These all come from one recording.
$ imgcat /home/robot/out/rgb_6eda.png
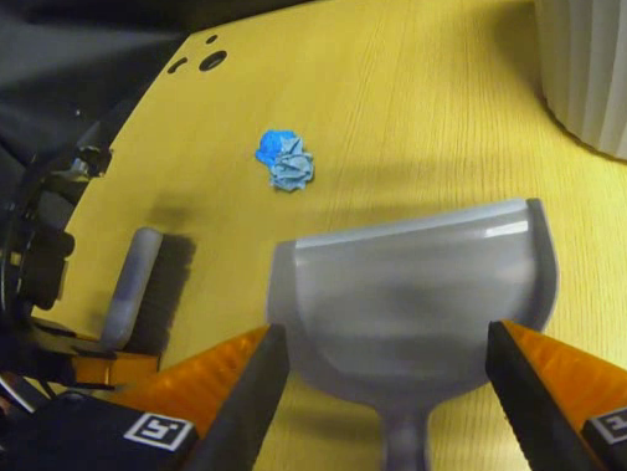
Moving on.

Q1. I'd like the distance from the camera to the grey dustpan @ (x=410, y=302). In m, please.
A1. 0.262 m

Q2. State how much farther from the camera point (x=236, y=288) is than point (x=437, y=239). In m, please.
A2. 0.058 m

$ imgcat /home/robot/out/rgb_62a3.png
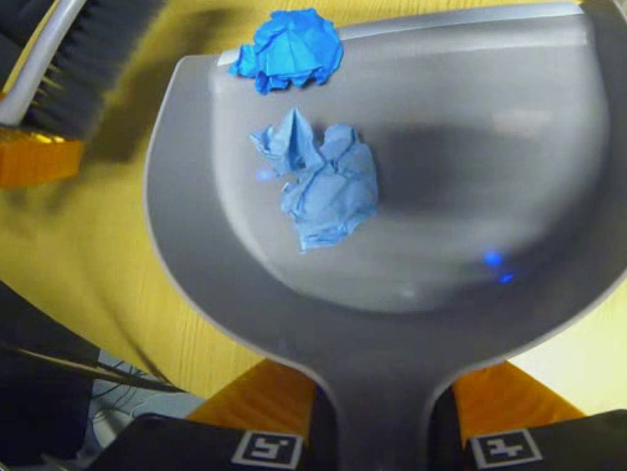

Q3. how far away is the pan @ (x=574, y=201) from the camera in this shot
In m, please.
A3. 0.116 m

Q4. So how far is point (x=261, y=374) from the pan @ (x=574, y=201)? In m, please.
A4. 0.121 m

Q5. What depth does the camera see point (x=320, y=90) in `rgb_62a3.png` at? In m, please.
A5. 0.155 m

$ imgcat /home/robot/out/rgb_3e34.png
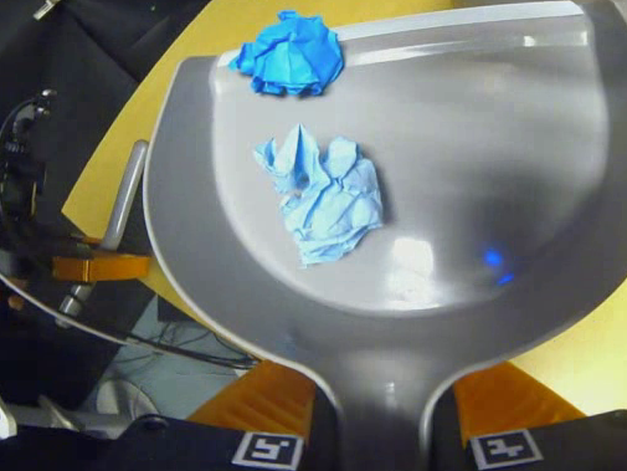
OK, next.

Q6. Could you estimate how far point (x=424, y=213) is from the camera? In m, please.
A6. 0.142 m

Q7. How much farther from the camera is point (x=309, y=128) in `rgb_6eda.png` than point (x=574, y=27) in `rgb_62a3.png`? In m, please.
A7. 0.278 m

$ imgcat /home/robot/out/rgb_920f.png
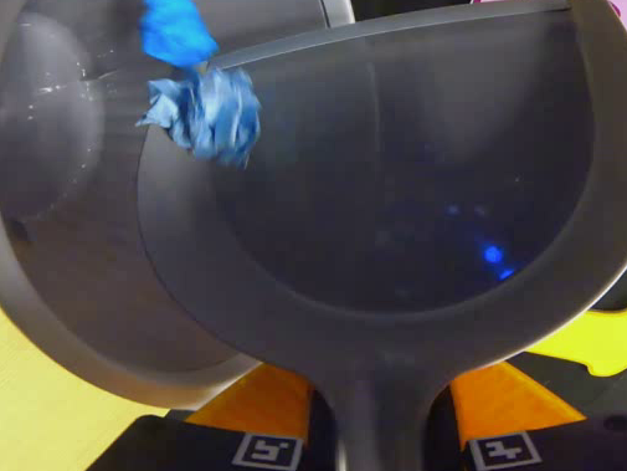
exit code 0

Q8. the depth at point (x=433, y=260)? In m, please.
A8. 0.140 m

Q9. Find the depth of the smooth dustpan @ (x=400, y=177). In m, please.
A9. 0.147 m

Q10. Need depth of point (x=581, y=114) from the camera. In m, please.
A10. 0.117 m

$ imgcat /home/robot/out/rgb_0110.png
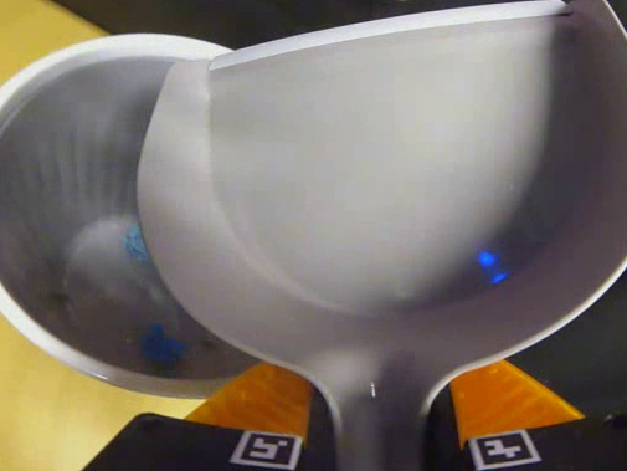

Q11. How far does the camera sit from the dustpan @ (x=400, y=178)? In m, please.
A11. 0.142 m

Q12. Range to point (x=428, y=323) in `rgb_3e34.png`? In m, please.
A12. 0.128 m

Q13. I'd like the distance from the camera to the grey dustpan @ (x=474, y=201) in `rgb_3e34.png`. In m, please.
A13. 0.135 m

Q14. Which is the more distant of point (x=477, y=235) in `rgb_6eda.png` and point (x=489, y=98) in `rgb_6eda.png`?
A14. Point (x=489, y=98) in `rgb_6eda.png`

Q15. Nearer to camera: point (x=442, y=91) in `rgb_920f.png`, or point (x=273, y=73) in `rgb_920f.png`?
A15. Point (x=442, y=91) in `rgb_920f.png`

